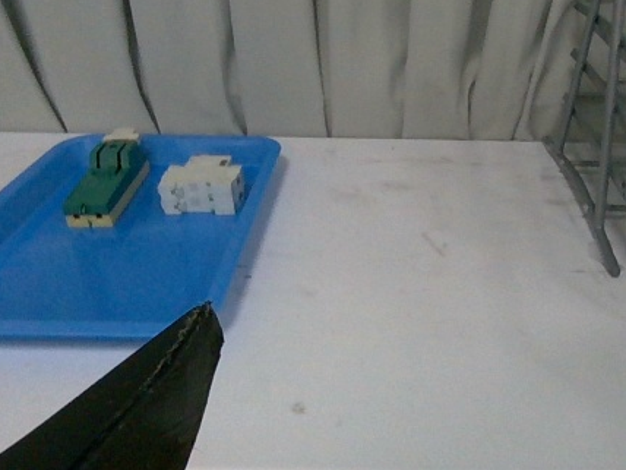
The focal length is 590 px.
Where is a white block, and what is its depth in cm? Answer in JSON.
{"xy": [204, 189], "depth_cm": 58.1}
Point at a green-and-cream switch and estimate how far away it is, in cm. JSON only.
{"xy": [104, 186], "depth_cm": 59.1}
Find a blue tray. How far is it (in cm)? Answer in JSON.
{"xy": [15, 270], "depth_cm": 51.7}
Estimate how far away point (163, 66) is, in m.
0.684
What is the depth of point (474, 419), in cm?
39.3
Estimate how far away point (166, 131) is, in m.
0.735
